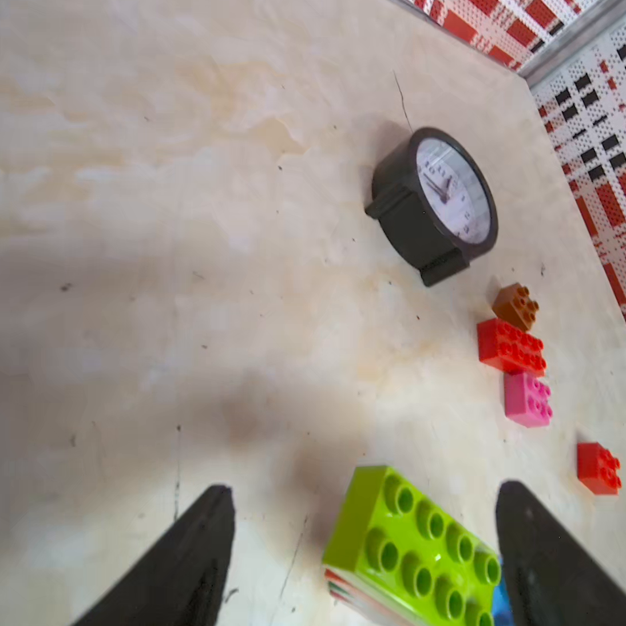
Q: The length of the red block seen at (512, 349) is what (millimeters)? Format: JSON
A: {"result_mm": 65}
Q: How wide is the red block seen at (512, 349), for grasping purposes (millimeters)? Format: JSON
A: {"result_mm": 34}
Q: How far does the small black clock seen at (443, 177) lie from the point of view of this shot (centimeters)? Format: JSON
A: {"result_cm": 31.4}
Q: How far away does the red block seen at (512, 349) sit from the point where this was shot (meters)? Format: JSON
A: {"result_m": 0.306}
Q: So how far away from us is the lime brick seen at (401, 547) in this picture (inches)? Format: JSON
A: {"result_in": 5.0}
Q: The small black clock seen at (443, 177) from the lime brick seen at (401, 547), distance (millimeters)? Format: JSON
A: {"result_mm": 253}
